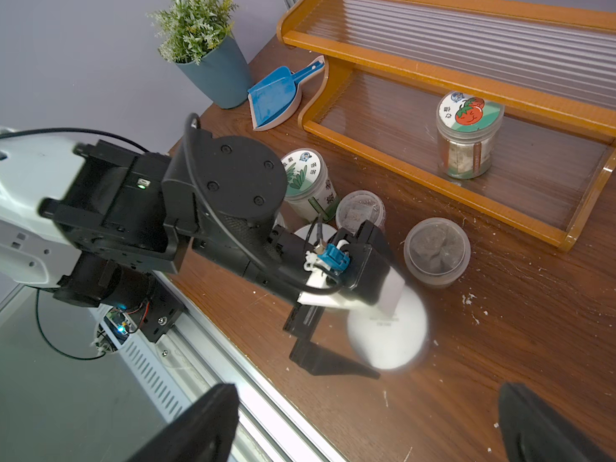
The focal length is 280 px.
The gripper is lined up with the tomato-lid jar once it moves 6 in right and 1 in up.
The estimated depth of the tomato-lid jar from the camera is 14 in.
